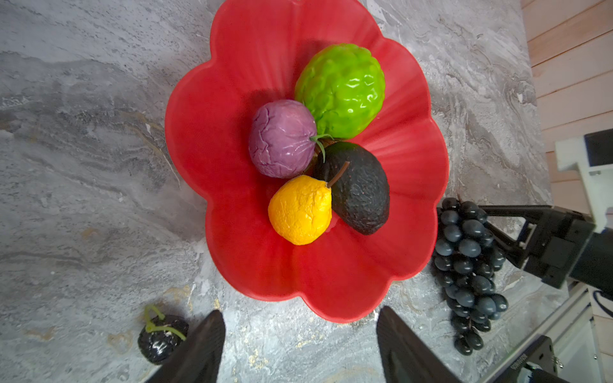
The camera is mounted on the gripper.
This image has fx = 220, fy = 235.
<question>To close the sideways distance to the dark avocado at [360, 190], should the arm shift right or left as seen by the wrist camera?
A) left
B) right</question>
<answer>B</answer>
<question>In pixel coordinates with the origin at the top-left and y increasing downward, which has the larger y value: the dark avocado or the wrinkled purple round fruit at [284, 128]?
A) the dark avocado
B) the wrinkled purple round fruit</question>
<answer>A</answer>
